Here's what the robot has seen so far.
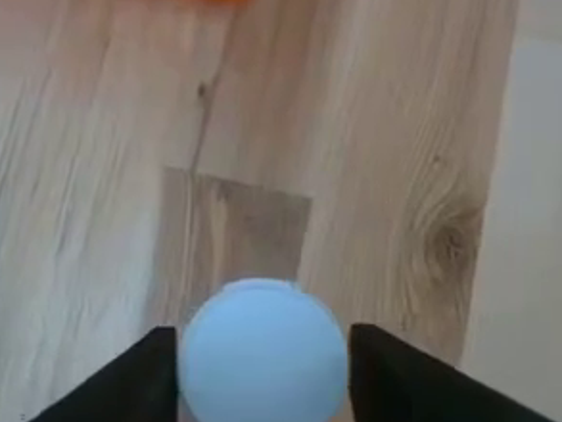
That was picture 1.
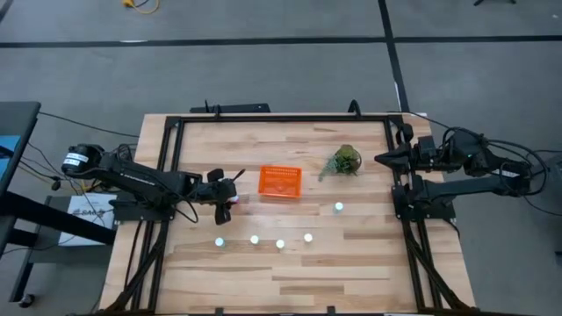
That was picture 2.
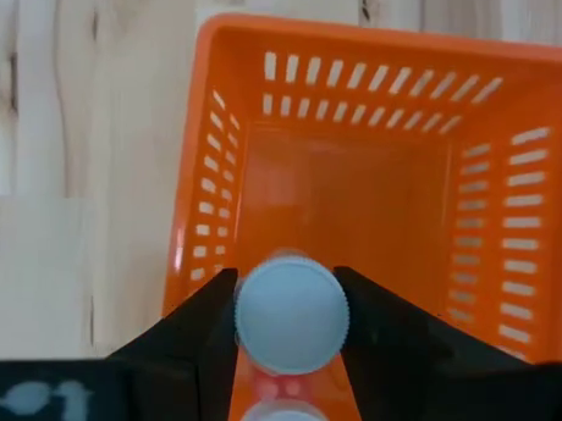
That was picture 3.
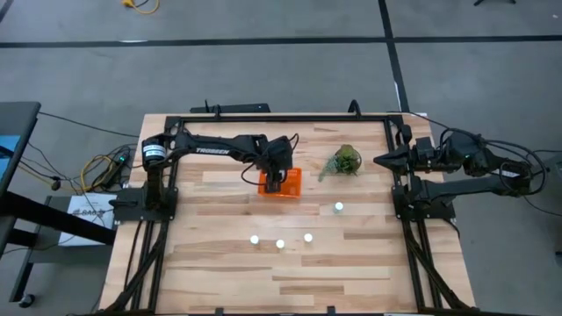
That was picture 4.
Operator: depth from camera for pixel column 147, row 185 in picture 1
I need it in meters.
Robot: 0.163 m
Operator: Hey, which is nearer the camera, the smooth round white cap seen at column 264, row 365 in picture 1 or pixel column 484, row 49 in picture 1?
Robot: the smooth round white cap seen at column 264, row 365 in picture 1
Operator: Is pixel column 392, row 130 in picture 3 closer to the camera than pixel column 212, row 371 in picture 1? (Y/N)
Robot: N
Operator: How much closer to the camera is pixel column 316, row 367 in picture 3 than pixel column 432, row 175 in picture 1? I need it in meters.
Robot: 0.081 m
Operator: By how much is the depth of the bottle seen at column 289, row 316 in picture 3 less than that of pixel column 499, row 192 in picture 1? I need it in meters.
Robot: 0.080 m
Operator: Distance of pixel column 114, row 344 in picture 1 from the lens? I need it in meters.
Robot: 0.152 m
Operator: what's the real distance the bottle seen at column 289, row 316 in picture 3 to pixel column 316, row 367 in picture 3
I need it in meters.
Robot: 0.013 m
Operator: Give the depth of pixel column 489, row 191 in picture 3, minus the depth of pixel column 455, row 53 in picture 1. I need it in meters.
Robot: -0.030 m
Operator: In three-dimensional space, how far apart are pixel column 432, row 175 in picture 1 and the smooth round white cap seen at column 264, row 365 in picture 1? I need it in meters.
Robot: 0.091 m
